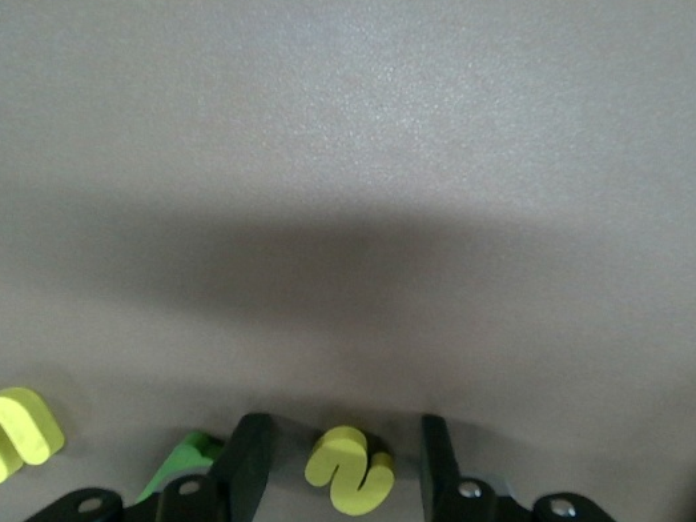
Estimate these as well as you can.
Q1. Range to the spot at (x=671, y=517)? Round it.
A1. Depth: 6 in.

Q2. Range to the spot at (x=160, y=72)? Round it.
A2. Depth: 6 in.

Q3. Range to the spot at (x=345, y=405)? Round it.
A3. Depth: 6 in.

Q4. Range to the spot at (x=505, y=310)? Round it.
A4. Depth: 6 in.

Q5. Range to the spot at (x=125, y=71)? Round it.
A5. Depth: 6 in.

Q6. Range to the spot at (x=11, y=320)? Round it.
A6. Depth: 6 in.

